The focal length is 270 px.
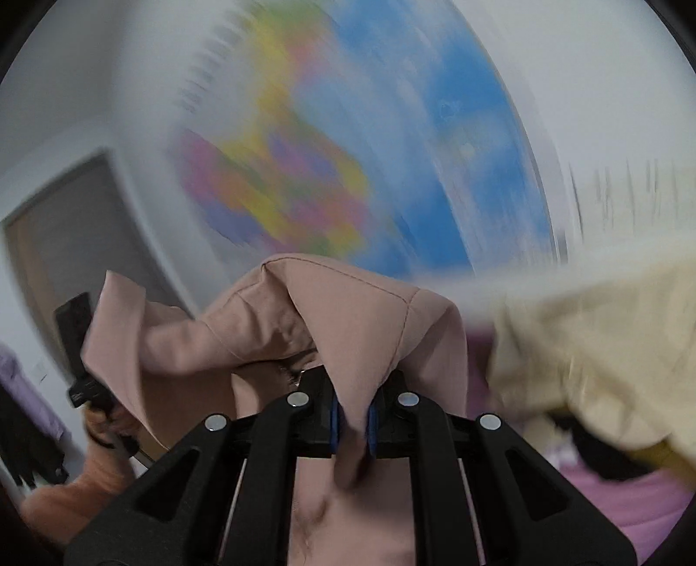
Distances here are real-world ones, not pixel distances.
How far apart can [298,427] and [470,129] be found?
13.13 inches

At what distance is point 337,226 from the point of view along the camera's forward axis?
0.47m

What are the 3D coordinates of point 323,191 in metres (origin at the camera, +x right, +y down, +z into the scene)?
(-0.045, -0.167, 0.447)

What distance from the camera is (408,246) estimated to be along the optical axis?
408 millimetres

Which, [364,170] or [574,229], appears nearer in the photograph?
[574,229]

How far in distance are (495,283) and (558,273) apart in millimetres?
96

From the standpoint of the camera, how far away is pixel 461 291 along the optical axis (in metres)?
0.39

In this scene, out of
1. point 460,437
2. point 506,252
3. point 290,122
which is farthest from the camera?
point 290,122

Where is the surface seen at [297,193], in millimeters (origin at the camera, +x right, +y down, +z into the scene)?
(-99, -180, 484)

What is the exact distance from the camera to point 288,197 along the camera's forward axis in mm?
507

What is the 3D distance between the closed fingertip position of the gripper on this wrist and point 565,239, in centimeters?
30.4

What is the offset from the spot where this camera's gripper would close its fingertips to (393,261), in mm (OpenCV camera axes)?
(73, -79, 312)

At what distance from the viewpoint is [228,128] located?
0.48 meters

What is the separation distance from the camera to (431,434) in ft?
0.20

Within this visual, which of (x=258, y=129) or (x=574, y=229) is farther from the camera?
(x=258, y=129)

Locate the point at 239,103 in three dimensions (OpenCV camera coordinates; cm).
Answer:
(-22.7, -38.2, 42.9)

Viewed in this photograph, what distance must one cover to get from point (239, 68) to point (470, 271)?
580mm

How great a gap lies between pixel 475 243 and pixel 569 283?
145 millimetres

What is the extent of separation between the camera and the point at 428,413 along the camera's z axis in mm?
70

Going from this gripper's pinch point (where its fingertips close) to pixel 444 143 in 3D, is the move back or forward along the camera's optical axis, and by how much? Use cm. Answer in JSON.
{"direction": "forward", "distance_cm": 15.5}

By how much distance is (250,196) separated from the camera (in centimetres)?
57.3

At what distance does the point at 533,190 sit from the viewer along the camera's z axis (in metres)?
0.25

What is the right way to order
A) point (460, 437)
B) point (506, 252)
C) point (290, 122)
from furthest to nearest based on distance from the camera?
point (290, 122)
point (506, 252)
point (460, 437)

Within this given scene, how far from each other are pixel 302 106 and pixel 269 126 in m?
0.10

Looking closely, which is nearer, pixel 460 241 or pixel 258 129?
pixel 460 241

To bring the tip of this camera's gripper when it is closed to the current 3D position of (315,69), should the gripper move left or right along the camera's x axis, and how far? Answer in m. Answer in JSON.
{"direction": "left", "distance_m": 0.053}

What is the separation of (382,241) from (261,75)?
390 mm
